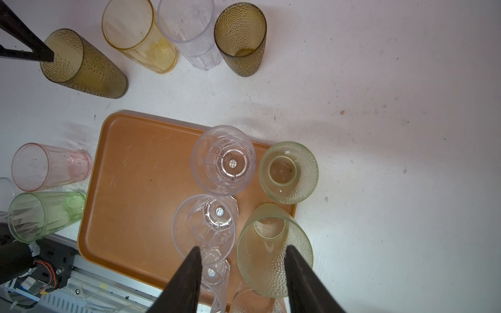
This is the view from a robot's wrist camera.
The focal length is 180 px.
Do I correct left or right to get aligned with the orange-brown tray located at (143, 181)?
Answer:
Left.
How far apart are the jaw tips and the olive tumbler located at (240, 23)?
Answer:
294 millimeters.
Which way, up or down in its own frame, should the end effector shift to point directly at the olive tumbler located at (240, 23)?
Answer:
Up.
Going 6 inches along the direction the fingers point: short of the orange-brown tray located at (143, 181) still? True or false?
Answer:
True.
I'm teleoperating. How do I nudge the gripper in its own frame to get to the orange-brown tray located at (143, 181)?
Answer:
Left: 178 millimeters, then down: 101 millimeters, then forward: 215 millimeters.
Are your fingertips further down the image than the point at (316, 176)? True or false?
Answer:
True.
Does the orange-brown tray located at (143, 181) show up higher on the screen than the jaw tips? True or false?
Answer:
True.
